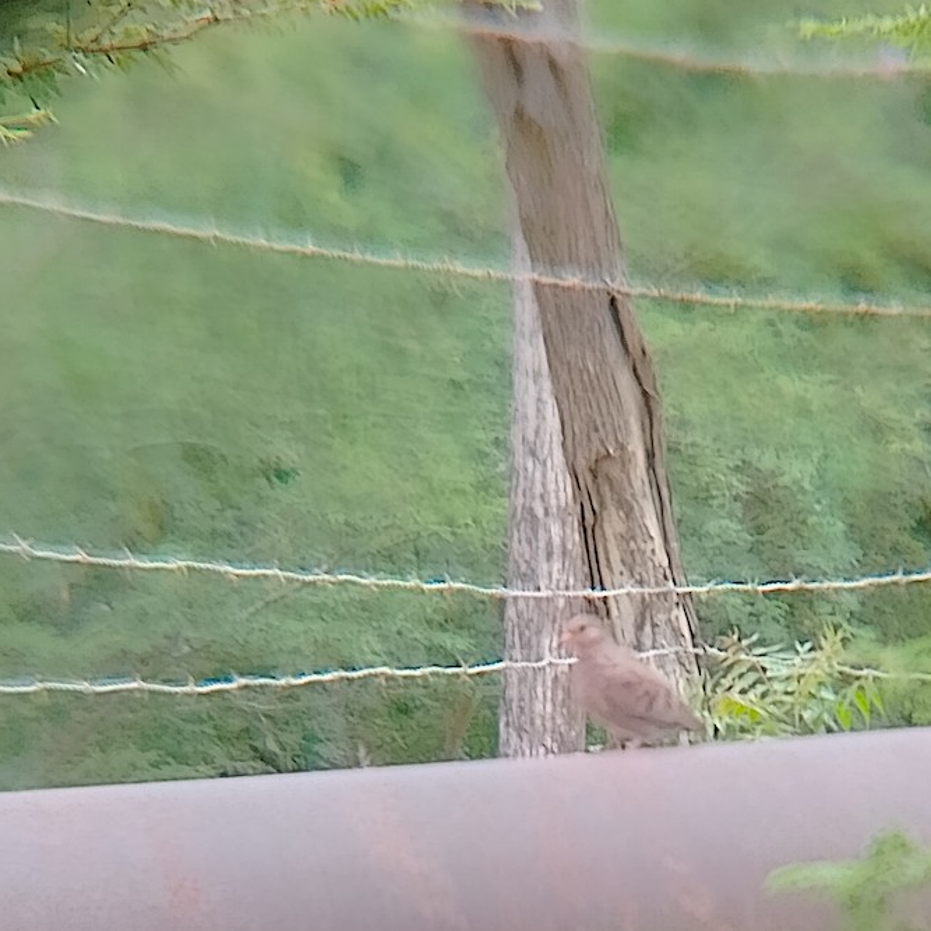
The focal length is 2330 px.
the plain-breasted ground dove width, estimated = 0.07m
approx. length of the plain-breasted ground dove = 0.14m
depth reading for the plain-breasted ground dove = 2.13m
